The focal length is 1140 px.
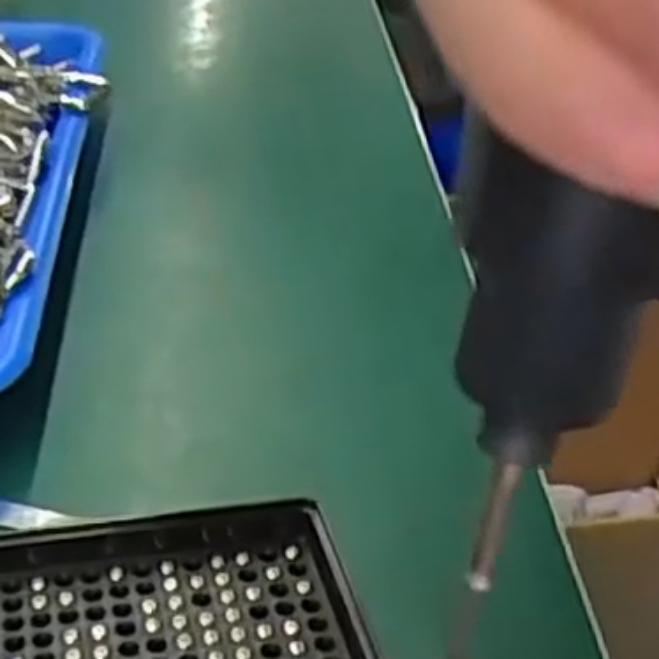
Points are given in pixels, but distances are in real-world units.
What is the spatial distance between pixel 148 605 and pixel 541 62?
0.170m

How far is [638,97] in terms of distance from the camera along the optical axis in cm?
11.3

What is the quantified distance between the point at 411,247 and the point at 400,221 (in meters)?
0.025

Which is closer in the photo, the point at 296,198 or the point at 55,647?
the point at 55,647

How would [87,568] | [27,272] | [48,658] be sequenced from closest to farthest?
[48,658]
[87,568]
[27,272]

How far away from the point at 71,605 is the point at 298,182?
25.46 inches

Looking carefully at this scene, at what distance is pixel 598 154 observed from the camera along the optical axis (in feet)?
0.384

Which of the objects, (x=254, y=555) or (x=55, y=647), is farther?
(x=254, y=555)

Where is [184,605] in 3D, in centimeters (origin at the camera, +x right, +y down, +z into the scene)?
(-3.2, 6.1, 24.9)

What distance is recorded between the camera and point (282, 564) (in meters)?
0.262

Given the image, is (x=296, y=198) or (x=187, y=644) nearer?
(x=187, y=644)

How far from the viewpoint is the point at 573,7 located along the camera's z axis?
0.111 meters

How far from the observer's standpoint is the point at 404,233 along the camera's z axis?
899mm

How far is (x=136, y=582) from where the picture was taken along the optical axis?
254mm

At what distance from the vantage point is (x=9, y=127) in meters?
0.420

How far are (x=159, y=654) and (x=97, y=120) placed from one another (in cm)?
28.2

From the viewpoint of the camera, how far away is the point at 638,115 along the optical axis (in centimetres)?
11.4

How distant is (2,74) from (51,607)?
289 millimetres

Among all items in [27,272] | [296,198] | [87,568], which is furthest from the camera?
[296,198]

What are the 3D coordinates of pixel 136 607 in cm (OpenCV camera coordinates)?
(-4.3, 6.1, 24.7)

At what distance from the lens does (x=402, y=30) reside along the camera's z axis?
120.5 centimetres

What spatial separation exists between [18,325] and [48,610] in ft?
0.341

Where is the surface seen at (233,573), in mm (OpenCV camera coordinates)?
(-22, 56, 258)
